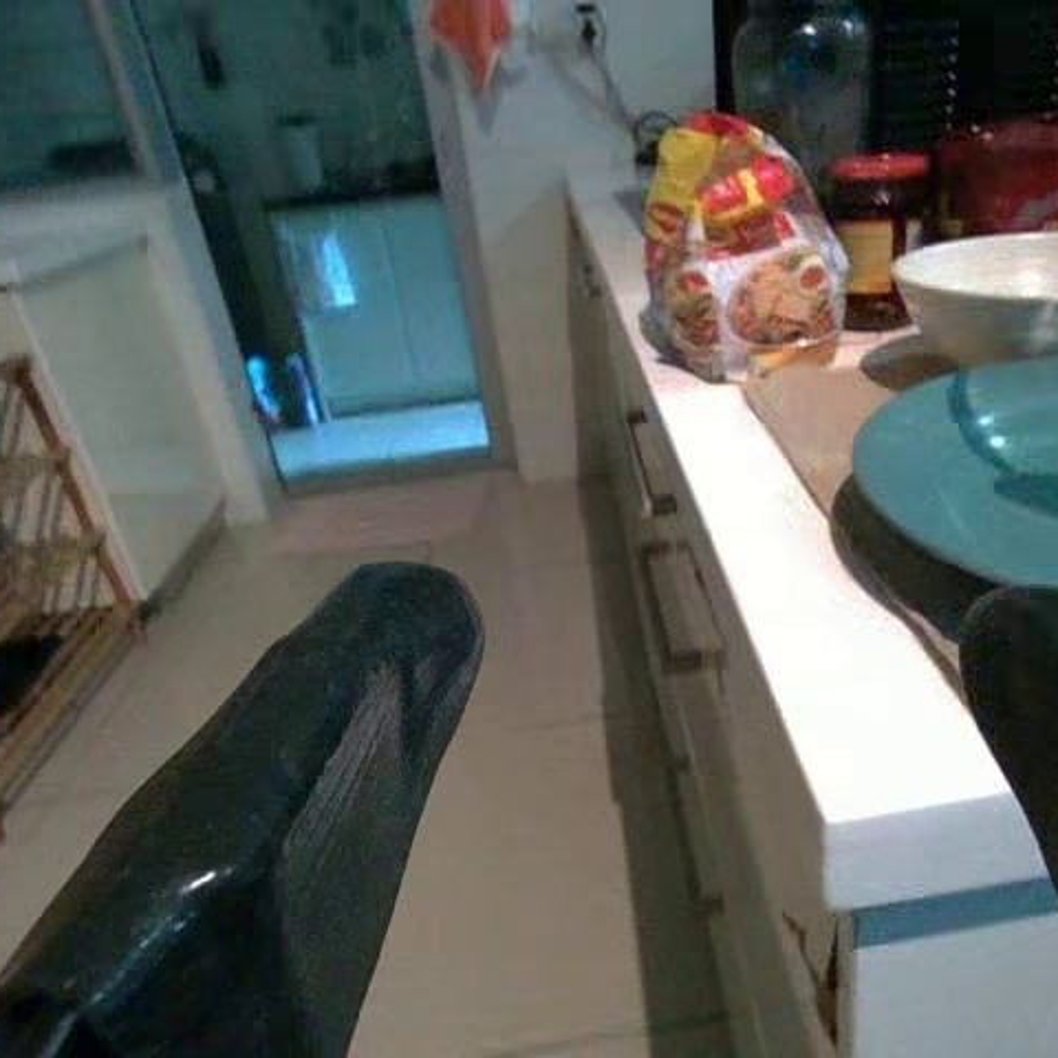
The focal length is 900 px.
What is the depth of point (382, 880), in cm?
7.7
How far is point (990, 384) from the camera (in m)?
0.378
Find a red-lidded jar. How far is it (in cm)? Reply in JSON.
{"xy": [878, 188], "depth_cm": 54.6}
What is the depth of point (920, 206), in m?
0.549
